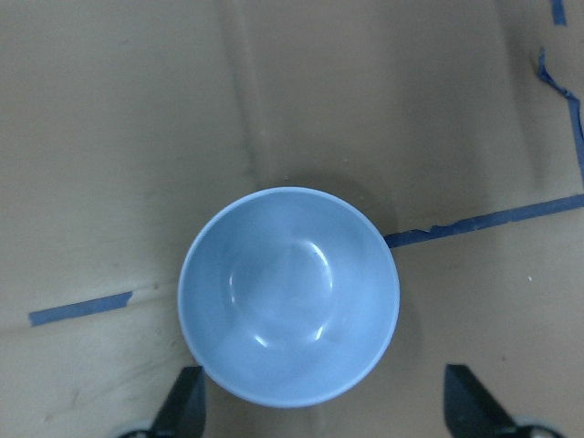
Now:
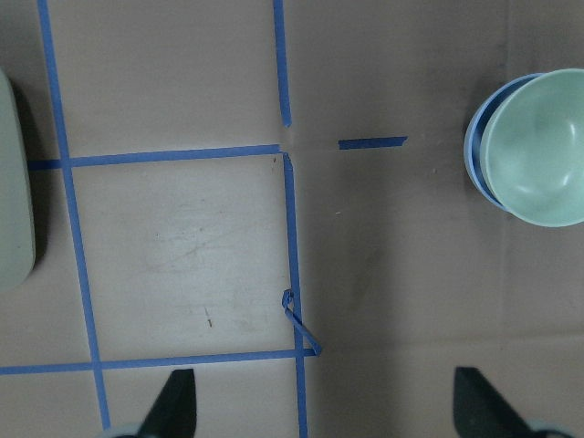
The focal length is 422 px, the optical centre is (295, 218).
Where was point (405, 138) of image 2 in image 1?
[130, 294]
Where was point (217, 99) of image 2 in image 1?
out of view
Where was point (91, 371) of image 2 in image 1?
out of view
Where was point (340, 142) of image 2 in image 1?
[33, 315]
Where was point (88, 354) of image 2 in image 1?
out of view
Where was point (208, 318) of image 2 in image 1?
out of view
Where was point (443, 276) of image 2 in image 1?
out of view
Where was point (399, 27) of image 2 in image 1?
[85, 143]
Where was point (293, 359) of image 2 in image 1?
out of view
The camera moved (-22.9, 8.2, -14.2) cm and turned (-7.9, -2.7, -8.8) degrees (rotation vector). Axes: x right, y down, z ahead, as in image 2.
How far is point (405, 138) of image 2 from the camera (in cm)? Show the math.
Match in image 1: (130, 294)
Lens distortion: small
With the camera's turn undone = (130, 294) rotated by (7.9, 2.7, 8.8) degrees = (149, 211)
Shift in x = 149 − 405 = -256 px
Pixels from centre = 149 − 295 = -146 px
Depth = (focal length × move right − pixels from centre × move ahead) ÷ shift = (422 × (-22.9) − (-146) × (-14.2)) ÷ (-256) = (-9663.8 − 2073.2) ÷ (-256) = -11737 ÷ (-256) = 45.8 cm
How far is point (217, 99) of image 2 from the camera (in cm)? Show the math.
Match in image 1: out of view, so can't triangulate
Estimated depth ≈ 44.7 cm
